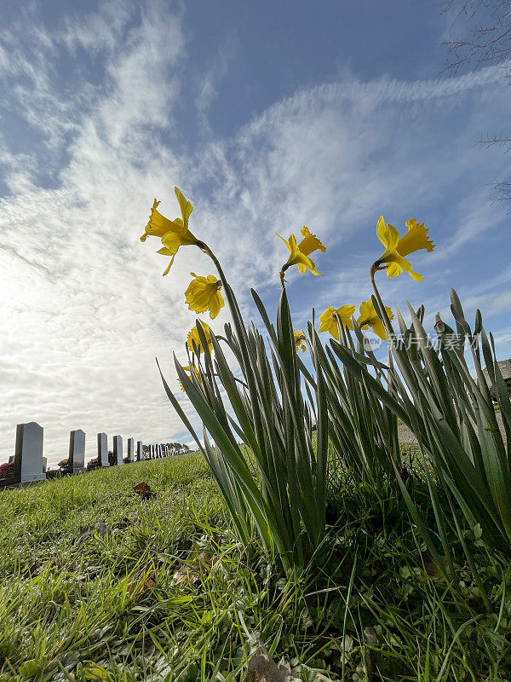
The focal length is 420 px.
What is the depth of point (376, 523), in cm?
44.9
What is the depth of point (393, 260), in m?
0.460
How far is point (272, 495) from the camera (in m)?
0.380
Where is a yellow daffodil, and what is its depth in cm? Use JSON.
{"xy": [170, 228], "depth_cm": 42.2}
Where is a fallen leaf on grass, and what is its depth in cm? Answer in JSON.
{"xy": [192, 569], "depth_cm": 43.7}
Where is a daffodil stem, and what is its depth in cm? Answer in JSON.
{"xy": [379, 299], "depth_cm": 43.8}
